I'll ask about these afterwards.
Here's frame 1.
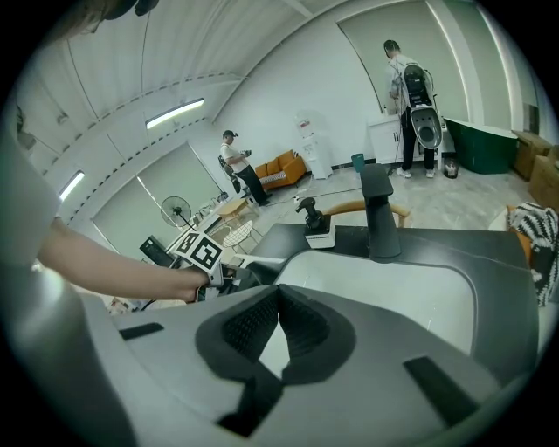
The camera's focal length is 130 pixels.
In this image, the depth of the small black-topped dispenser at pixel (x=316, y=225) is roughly 0.31 meters.
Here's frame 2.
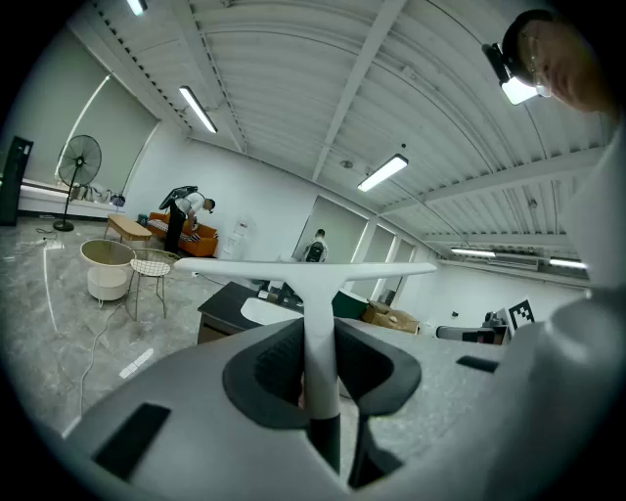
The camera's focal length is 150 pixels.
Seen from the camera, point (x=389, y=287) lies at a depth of 4.24 meters.
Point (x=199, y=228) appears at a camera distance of 2.82 meters.
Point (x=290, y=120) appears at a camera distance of 1.79 meters.
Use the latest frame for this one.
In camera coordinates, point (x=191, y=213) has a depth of 2.08 meters.
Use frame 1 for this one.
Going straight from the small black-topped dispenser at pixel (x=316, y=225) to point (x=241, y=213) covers 2.85 meters.
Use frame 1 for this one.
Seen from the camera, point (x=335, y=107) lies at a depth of 1.69 meters.
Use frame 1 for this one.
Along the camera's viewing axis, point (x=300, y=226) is 0.47 meters out.
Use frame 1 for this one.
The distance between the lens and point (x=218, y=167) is 3.69 meters.
